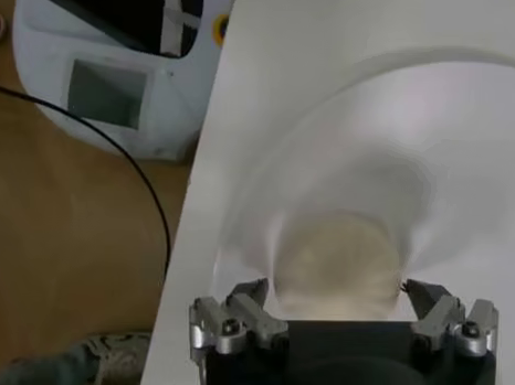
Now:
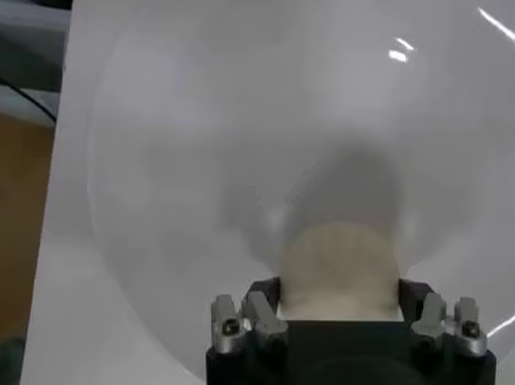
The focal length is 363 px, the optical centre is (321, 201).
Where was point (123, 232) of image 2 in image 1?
hidden
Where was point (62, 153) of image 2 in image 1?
[178, 263]
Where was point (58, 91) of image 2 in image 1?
[134, 126]
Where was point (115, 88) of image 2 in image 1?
[239, 216]
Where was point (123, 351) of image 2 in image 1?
out of view
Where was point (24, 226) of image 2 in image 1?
[83, 242]
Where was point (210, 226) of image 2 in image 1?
hidden
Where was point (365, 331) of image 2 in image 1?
on the gripper
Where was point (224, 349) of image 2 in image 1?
on the gripper
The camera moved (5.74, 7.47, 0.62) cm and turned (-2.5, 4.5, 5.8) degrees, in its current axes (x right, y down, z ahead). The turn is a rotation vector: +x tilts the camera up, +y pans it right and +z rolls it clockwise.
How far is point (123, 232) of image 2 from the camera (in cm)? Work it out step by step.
In image 1: hidden, so can't triangulate
Estimated depth ≈ 22.9 cm
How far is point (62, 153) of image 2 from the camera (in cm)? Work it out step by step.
In image 1: (178, 263)
Lens distortion: small
Corrected for the turn = (178, 263) rotated by (2.5, -4.5, -5.8) degrees = (152, 265)
Shift in y = 265 - 153 = 112 px
Pixels from centre = 265 - 201 = 64 px
Depth = (focal length · move down - pixels from centre · move ahead) / shift = (363 · 7.47 - 64 · 0.62) / 112 = (2711.61 - 39.68) / 112 = 2671.93 / 112 = 23.9 cm
